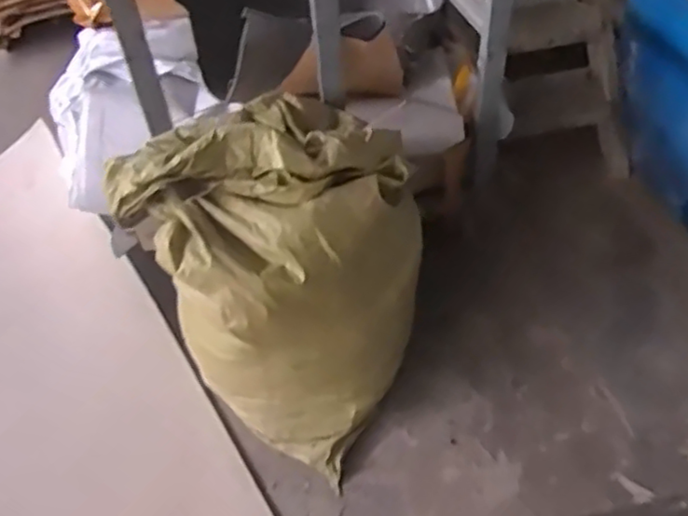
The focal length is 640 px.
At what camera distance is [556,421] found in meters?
1.664

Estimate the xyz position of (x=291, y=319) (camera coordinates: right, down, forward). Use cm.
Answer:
(-11.1, 13.1, 133.8)

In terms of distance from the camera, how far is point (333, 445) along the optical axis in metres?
1.611

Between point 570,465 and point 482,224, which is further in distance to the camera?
point 482,224

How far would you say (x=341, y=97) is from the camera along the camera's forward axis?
159.9cm

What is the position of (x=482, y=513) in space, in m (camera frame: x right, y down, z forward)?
(0.336, 0.621, 1.541)

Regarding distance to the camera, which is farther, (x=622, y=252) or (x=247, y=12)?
(x=622, y=252)

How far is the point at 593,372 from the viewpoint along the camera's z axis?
171.4 cm

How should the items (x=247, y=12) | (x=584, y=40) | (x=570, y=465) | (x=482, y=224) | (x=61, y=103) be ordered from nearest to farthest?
1. (x=247, y=12)
2. (x=570, y=465)
3. (x=61, y=103)
4. (x=482, y=224)
5. (x=584, y=40)

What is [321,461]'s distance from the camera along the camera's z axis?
159.4 centimetres

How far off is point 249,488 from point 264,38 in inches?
42.95

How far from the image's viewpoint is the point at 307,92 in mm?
1642

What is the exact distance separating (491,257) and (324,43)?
2.897 feet

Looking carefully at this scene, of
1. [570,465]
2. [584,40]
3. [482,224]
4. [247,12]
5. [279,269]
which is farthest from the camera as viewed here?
[584,40]

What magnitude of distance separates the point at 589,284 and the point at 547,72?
851mm

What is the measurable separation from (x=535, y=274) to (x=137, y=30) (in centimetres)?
132.8

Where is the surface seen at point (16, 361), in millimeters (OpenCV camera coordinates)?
(-1033, 328, 2002)

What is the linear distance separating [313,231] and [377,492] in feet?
2.322

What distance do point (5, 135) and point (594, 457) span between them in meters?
2.207

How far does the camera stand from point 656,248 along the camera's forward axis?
2117 millimetres

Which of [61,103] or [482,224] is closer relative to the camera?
[61,103]

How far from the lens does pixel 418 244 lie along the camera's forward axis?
1454 millimetres

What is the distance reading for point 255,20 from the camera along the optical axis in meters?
1.467
